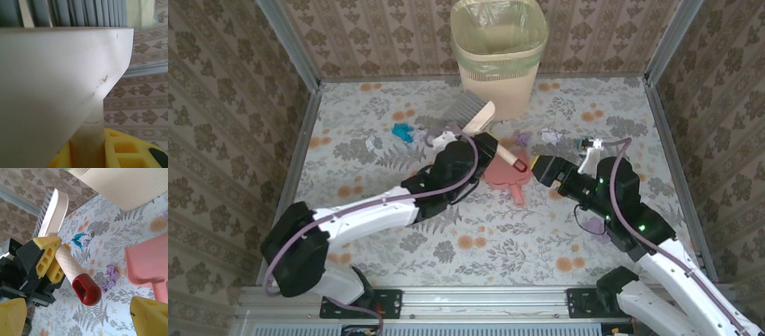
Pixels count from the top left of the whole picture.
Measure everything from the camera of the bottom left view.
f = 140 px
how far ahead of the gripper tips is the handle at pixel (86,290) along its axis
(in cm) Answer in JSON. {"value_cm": 3.9}
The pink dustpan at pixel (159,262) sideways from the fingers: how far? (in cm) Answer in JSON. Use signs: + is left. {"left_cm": -19.1}
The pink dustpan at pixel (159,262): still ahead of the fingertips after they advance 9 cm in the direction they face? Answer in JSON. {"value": true}
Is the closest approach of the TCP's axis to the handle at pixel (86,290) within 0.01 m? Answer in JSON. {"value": false}
